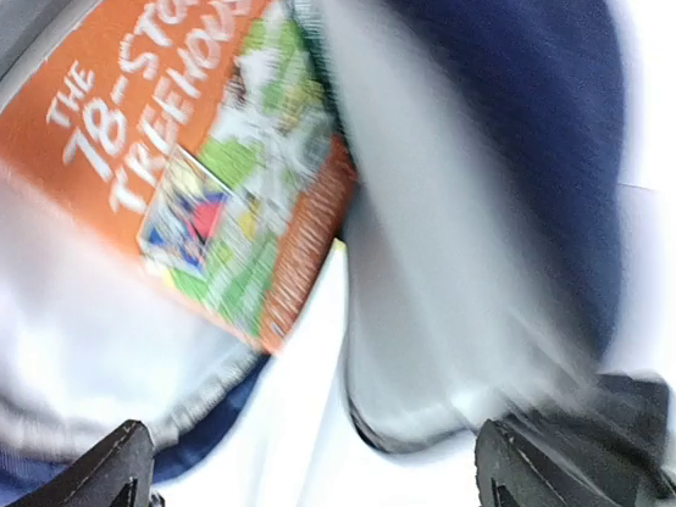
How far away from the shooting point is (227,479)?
44.6 cm

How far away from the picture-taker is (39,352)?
11.9cm

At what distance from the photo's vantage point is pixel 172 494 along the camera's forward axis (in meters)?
0.351

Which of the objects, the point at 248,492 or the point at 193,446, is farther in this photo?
the point at 248,492

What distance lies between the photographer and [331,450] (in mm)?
698

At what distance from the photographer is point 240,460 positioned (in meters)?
0.469

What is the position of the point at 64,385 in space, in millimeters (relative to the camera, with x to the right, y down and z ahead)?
(-104, 52, 130)

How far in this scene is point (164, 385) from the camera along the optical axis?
0.183 metres

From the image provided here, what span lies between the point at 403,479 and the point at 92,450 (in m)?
0.699

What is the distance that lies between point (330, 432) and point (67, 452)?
0.633m

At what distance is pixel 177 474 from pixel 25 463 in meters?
0.104

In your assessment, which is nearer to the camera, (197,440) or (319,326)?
(197,440)

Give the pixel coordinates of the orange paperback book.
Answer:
[183,132]

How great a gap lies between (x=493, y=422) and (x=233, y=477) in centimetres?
46.7

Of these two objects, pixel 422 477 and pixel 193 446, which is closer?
pixel 193 446

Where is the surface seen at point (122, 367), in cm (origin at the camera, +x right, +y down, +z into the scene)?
(-9.1, 5.0, 15.7)

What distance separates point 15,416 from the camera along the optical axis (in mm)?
108

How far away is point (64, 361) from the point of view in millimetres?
129
